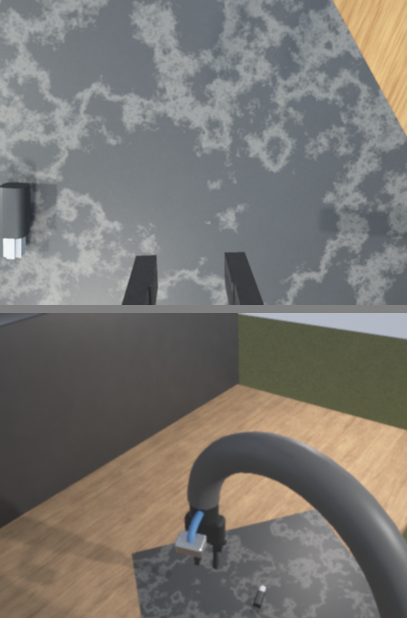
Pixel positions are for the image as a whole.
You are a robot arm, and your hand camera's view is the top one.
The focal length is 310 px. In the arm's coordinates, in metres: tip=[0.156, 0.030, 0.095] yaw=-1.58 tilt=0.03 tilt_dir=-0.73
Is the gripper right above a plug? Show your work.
Plug: pixel (14, 217)
Where the gripper would land: (186, 209)
Gap right in the picture: about -0.114 m
Gap up in the picture: about 0.005 m (as if seen from straight overhead; perspective puts the point's pixel below the landing spot)
Picture right, in the arm's axes = (cos(yaw), sin(yaw)) = (cos(-1.58), sin(-1.58)) = (-0.009, -1.000)
Picture up, in the arm's axes = (-sin(yaw), cos(yaw)) = (1.000, -0.009)
Move = gap right * picture right + gap up * picture up = -0.114 * (-0.009, -1.000) + 0.005 * (1.000, -0.009) = (0.006, 0.114) m
Target = tip + move = (0.156, 0.030) + (0.006, 0.114) = (0.162, 0.144) m
Length of the move = sqrt(0.006^2 + 0.114^2) = 0.114 m
Lined up (within 0.02 m)? 0.114 >= 0.02, so no
